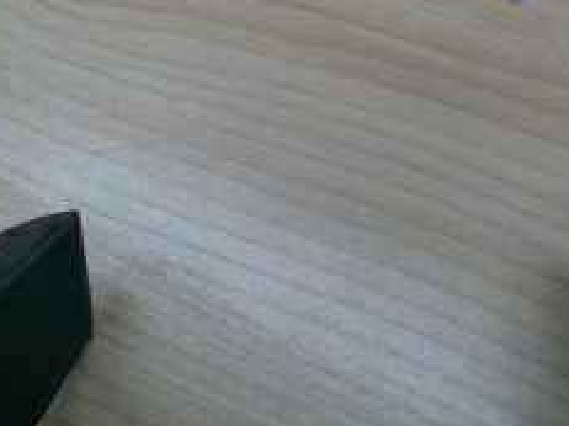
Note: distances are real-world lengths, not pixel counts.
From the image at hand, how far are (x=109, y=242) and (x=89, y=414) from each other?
32mm

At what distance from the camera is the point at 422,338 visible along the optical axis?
0.322 feet

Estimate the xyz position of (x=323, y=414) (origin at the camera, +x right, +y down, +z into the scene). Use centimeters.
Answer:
(0.7, 3.5, 9.3)

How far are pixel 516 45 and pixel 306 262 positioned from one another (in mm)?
74

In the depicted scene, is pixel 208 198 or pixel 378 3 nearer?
pixel 208 198

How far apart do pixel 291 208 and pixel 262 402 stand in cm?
3.8

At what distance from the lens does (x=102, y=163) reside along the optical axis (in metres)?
0.114

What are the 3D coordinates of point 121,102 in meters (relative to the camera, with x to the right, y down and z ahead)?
(-0.037, -0.025, 0.121)

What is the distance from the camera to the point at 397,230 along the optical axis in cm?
10.7

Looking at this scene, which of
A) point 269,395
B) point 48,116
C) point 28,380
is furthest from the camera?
point 48,116

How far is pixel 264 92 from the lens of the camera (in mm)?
121

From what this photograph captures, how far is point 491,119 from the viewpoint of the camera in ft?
0.385

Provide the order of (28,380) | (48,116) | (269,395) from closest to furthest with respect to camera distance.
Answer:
(28,380) < (269,395) < (48,116)

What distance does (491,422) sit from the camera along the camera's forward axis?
0.302ft

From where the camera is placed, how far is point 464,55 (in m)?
0.125

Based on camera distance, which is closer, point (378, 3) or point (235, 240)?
point (235, 240)

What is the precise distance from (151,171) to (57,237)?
0.040 metres

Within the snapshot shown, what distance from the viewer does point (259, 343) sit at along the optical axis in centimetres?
9.8

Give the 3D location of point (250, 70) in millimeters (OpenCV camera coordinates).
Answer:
(-8, -33, 124)

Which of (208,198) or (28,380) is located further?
(208,198)

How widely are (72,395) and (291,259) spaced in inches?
1.80

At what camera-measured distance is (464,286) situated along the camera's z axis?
0.102 m
